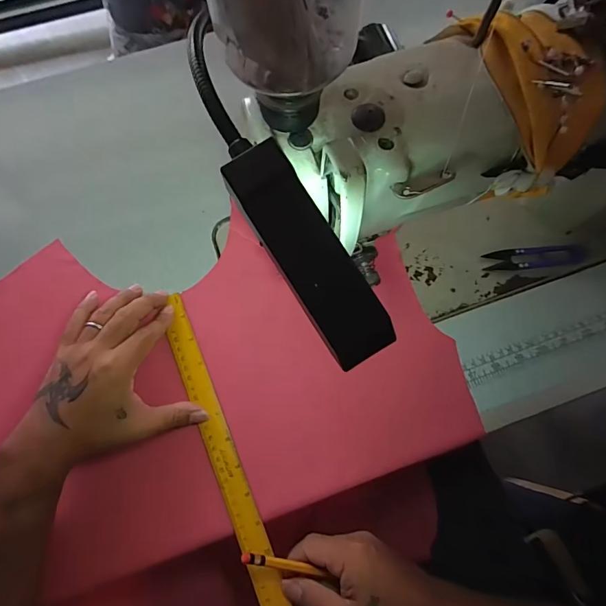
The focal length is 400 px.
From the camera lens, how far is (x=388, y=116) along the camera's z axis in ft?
0.69

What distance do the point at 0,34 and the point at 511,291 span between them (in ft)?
6.02

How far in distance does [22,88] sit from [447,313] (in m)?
1.64

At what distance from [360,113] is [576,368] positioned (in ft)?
1.10

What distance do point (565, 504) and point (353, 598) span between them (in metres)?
0.58

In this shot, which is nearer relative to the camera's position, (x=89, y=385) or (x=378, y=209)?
(x=378, y=209)

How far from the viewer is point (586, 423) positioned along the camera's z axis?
1.01 metres

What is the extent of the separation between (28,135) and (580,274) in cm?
174.5

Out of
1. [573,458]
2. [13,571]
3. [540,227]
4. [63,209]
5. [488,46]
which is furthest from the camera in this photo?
[63,209]

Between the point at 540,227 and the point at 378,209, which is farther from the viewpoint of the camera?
the point at 540,227

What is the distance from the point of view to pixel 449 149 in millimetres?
207

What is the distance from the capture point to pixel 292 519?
484 millimetres

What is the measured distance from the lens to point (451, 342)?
1.302 ft

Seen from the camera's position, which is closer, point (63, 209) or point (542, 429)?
point (542, 429)

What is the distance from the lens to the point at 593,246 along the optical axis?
42.3 cm

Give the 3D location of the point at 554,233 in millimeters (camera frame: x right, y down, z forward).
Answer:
(263, -72, 430)

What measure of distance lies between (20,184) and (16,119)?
23.0 centimetres

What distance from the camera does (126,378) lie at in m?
0.34

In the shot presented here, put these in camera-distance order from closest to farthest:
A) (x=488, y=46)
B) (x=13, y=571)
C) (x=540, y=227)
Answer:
(x=488, y=46) < (x=13, y=571) < (x=540, y=227)

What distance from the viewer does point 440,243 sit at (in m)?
0.43

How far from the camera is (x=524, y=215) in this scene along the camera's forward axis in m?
0.44

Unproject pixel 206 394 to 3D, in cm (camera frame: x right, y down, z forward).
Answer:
(-9.2, 8.7, 37.6)

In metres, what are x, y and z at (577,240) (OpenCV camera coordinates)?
(0.283, -0.064, 0.423)
